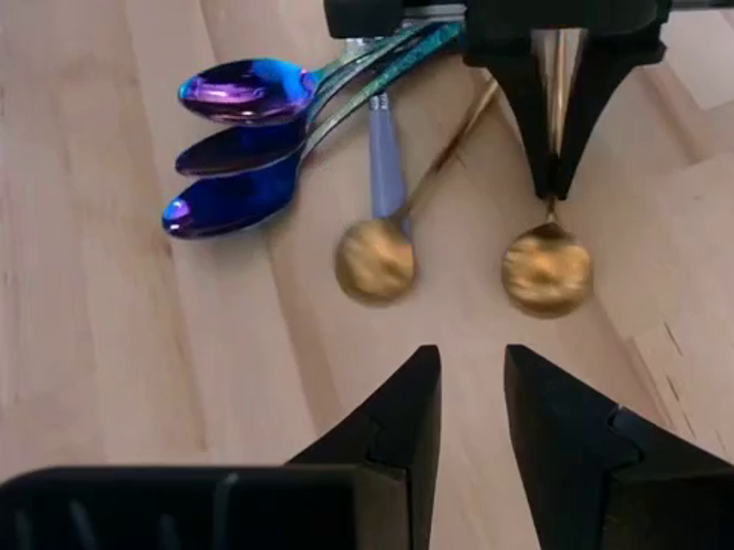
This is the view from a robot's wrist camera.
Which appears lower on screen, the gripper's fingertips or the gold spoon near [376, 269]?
In the picture, the gripper's fingertips appear lower than the gold spoon near [376, 269].
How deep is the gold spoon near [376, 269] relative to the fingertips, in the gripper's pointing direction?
11.9 cm forward.
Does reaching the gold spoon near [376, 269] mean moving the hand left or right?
Left, judging by the image.
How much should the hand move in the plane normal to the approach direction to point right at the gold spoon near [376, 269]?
Shift 3.6 cm left and 2.1 cm down.
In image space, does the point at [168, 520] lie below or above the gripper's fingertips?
The point at [168, 520] appears below the gripper's fingertips in the image.
